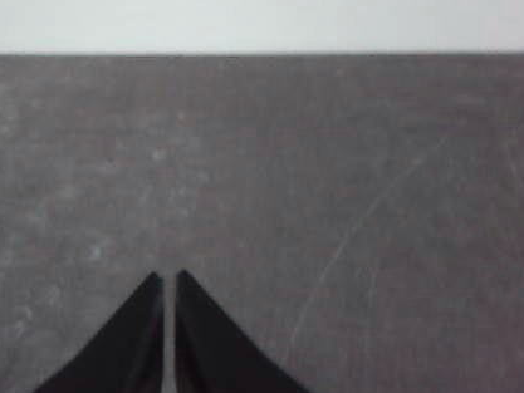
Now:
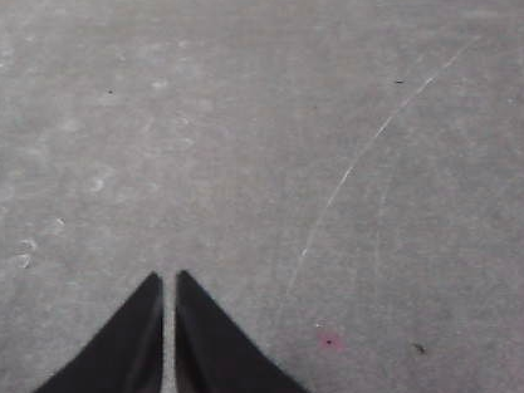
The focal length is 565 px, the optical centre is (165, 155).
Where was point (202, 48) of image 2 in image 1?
[201, 121]
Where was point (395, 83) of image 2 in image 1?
[385, 164]
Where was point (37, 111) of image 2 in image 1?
[38, 176]
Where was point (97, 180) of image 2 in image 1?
[94, 249]
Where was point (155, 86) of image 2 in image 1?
[154, 156]
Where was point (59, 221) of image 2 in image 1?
[56, 290]
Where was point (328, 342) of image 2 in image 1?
out of view
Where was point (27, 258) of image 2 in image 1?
[22, 326]
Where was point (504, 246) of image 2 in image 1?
[490, 332]
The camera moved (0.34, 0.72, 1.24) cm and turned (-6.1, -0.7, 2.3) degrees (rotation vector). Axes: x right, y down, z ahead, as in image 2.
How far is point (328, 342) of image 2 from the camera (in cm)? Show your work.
Match in image 1: out of view, so can't triangulate
Depth by eye ≈ 24.3 cm
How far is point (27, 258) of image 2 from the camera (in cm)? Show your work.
Match in image 1: (22, 326)
Lens distortion: small
With the camera's turn undone = (22, 326) rotated by (6.1, 0.7, -2.3) degrees = (39, 267)
Parallax in x = 39 - 27 = 12 px
Pixels from centre = 39 - 165 = -126 px
Depth = (focal length × move right - pixels from centre × move ahead) / parallax = (565 × 0.34 - (-126) × 1.24) / 12 = (192.1 - (-156.24)) / 12 = 348.34 / 12 = 29.0 cm
